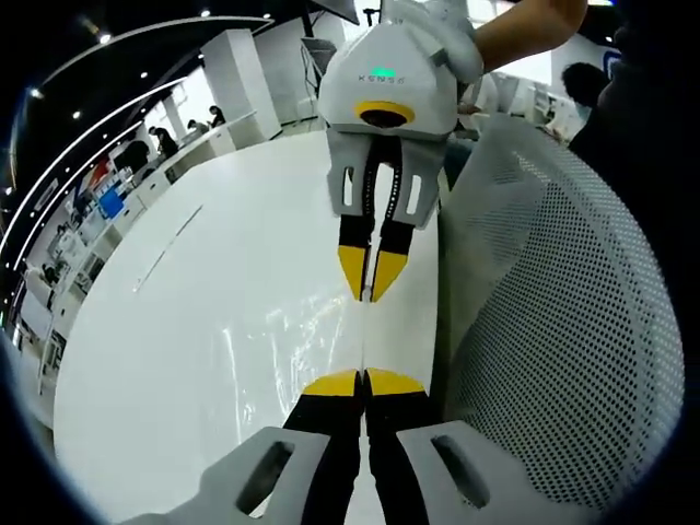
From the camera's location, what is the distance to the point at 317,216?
0.360 m

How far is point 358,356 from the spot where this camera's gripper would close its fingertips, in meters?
0.085

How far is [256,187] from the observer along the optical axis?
0.499m

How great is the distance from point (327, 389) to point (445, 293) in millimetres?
196

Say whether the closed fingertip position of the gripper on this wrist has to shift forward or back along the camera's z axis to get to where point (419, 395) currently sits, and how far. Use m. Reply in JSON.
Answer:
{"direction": "back", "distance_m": 0.047}

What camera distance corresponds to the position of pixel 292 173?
50.3cm

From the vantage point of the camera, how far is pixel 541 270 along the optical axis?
0.127 metres

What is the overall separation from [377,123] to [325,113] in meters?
0.030

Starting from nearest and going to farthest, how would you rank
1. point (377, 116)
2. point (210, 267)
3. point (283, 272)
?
point (377, 116)
point (283, 272)
point (210, 267)

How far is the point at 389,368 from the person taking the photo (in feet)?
0.619

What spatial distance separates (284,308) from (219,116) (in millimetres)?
5362

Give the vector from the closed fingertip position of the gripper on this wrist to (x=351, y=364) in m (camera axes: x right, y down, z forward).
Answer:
(-0.002, 0.042, 0.073)

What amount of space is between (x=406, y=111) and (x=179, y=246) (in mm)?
530

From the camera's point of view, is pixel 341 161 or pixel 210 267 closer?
pixel 341 161

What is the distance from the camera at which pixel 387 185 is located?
1.269 feet

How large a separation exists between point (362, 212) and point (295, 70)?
527.2cm

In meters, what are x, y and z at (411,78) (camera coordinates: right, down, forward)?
(0.022, -0.074, 0.069)

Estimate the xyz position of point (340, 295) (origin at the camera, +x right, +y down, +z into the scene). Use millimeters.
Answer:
(-18, 36, 251)

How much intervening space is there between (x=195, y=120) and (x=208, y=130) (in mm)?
966

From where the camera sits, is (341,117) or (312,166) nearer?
(341,117)

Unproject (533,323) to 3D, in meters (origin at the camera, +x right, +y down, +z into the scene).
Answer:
(0.121, 0.041, 0.122)

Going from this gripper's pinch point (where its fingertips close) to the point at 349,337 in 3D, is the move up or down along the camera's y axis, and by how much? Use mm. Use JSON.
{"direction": "down", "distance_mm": 21}

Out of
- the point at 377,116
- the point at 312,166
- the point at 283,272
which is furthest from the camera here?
the point at 312,166

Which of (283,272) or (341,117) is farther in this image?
(283,272)

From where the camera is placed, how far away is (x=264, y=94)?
11.377ft

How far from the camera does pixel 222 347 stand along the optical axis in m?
0.229

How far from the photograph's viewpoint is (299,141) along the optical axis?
69.0 cm
